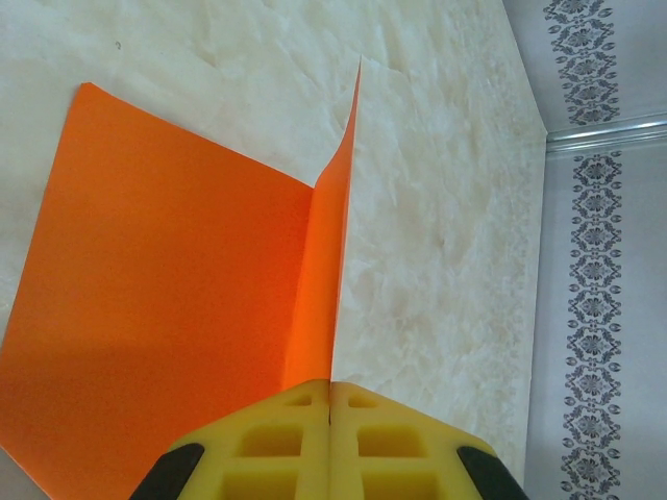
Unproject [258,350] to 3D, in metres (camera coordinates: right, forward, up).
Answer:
(-0.027, 0.162, -0.038)

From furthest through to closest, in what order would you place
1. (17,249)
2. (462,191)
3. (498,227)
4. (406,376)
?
(498,227)
(462,191)
(406,376)
(17,249)

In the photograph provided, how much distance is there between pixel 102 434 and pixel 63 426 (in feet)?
0.039

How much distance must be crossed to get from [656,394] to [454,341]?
41.3 cm

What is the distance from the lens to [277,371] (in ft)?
0.546

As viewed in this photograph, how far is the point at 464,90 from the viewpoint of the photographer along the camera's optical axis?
1.242 ft

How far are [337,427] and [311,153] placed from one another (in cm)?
15.6

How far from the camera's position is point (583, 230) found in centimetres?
68.0

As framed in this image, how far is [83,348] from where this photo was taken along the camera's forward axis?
0.388 ft

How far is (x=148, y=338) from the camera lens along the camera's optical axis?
13.2cm

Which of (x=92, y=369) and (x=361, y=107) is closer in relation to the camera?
(x=92, y=369)

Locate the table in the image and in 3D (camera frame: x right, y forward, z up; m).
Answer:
(437, 208), at (0.088, 0.327, 0.036)

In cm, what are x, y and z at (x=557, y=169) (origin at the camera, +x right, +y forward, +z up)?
(41.9, 74.0, 15.3)

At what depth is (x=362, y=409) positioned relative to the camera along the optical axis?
7.6 cm

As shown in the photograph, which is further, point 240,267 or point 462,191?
point 462,191

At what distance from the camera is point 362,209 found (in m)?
0.240

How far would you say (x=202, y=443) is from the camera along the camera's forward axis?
6.5 centimetres

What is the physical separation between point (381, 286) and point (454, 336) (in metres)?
0.136
